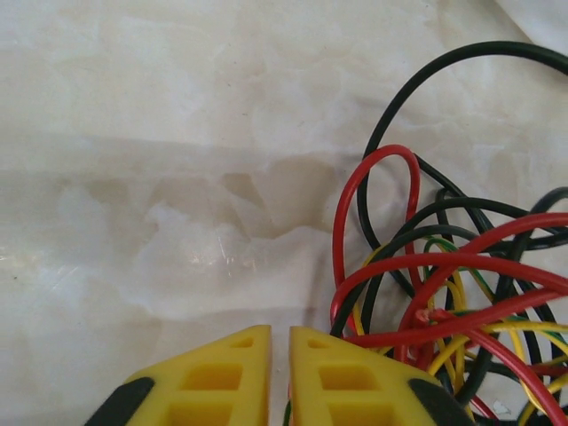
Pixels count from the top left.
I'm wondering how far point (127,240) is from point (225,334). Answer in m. I get 0.039 metres.
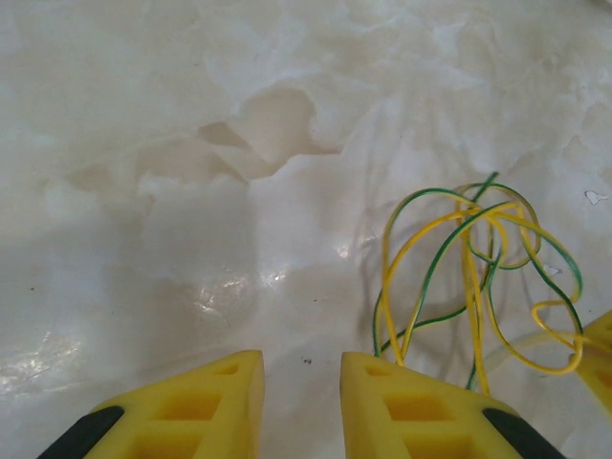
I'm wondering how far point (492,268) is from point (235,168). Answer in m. I get 0.103 metres.
